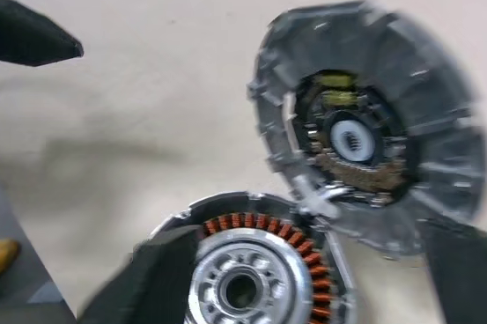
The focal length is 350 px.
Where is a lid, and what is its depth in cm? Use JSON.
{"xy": [372, 136], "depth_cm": 11.6}
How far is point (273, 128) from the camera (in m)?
0.145
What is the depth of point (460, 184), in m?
0.097
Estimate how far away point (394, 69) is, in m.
0.093
